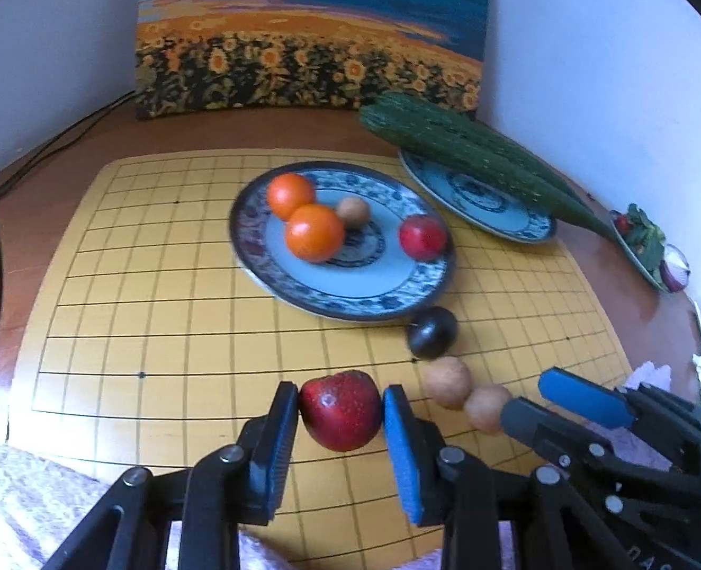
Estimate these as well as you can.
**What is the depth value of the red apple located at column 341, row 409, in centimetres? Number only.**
10.4

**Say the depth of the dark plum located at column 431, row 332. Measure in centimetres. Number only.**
15.6

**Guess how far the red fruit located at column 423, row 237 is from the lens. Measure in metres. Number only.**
0.192

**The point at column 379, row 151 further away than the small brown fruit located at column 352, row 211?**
Yes.

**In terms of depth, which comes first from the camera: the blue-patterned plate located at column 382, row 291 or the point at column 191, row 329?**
point at column 191, row 329

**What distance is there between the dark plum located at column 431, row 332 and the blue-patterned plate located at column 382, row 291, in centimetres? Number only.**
4.3

